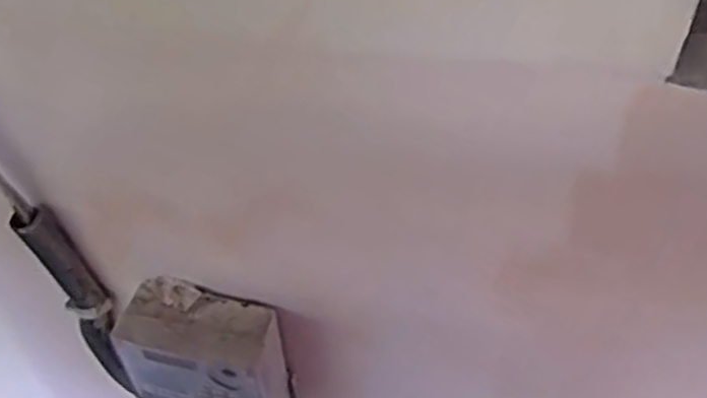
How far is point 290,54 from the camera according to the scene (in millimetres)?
388

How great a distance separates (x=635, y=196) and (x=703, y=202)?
3.1cm

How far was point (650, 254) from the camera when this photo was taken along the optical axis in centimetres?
42.3

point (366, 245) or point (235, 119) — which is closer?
point (235, 119)

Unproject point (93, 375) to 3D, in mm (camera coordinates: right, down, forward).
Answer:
(-359, 242, 1018)

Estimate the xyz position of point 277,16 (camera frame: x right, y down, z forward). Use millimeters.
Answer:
(-40, -94, 375)

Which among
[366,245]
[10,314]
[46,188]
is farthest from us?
[10,314]

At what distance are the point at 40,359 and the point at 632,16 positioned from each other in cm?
89.3

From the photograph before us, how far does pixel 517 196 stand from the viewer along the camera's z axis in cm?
41.9

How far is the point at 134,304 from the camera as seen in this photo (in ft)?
1.907

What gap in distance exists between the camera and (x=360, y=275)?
0.519 m

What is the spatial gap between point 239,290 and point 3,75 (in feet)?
0.762

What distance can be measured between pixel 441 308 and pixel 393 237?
0.088 m

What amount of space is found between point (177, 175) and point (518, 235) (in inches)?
8.52

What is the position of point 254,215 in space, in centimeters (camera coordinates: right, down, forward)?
(-6.7, 1.1, 49.1)

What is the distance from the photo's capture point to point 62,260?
0.570m

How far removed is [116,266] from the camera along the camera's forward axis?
584 mm

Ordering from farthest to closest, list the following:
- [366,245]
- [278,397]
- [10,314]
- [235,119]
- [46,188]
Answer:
[10,314], [278,397], [46,188], [366,245], [235,119]

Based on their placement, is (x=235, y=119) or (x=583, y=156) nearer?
(x=583, y=156)

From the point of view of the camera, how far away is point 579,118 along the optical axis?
0.369 metres

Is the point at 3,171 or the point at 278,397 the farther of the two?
the point at 278,397

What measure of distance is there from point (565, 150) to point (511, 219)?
0.064 metres

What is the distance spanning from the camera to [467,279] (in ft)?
1.613
